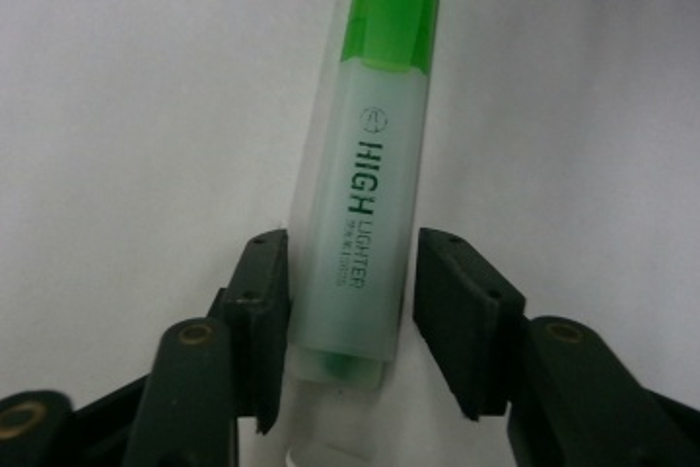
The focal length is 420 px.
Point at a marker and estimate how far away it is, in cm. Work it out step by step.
Location: (350, 277)
Opposite edges: (318, 183), (412, 196)
Apparent size = √((412 - 318)² + (196 - 183)²) = 95 px
True size ≈ 2.4 cm
Depth = focal length × true size / apparent size = 420 × 2.4 / 95 = 10.6 cm
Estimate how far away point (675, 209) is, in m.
0.120
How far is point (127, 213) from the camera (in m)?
0.117
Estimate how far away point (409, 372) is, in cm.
10.9
